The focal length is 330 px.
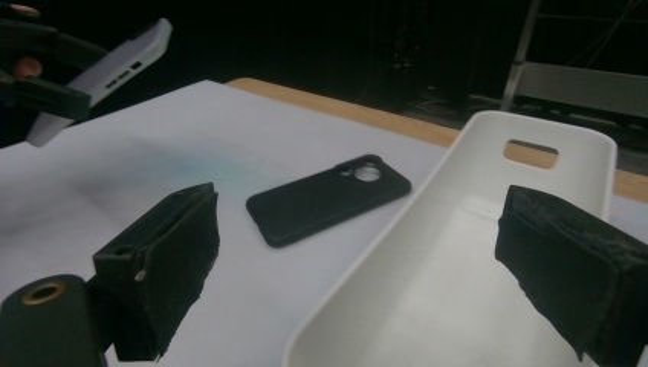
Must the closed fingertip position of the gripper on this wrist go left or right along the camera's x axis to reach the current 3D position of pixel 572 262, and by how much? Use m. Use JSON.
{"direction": "right", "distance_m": 0.043}

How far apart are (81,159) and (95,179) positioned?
6.7 cm

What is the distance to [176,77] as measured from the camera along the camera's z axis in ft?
4.301

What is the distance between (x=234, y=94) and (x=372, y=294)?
51.9cm

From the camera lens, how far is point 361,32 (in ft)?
4.783

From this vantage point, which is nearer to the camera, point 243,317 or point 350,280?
point 350,280

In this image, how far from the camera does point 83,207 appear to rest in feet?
1.176

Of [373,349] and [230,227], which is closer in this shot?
[373,349]

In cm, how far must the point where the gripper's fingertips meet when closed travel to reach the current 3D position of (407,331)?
15.8

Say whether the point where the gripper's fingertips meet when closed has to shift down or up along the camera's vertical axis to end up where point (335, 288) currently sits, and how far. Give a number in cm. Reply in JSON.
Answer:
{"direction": "down", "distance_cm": 4.0}

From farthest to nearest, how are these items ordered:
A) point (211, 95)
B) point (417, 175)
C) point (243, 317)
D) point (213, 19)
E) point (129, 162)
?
point (213, 19) → point (211, 95) → point (129, 162) → point (417, 175) → point (243, 317)

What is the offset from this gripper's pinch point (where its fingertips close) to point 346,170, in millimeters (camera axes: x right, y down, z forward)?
(18, -20, 271)

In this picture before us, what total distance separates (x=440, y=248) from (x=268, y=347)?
16.1 centimetres

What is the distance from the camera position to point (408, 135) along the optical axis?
501 millimetres

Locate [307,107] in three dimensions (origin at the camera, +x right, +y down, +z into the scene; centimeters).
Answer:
(-2.7, -13.3, 59.2)

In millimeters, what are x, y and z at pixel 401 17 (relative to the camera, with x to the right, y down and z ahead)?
(445, -941, 1886)

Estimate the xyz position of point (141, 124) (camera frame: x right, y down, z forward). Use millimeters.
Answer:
(-289, -92, 526)

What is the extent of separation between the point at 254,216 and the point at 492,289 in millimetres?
213

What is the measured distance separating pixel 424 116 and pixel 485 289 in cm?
176.2

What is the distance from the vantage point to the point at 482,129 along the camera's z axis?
0.946 ft

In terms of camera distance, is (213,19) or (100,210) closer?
(100,210)

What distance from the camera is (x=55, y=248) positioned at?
0.309 meters

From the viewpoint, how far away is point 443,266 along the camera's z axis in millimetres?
271

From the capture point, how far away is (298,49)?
1.590 meters

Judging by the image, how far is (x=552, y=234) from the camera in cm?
7.4

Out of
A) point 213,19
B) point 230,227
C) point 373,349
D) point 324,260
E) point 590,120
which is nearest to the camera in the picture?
point 373,349

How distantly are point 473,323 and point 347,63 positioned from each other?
1.486 metres
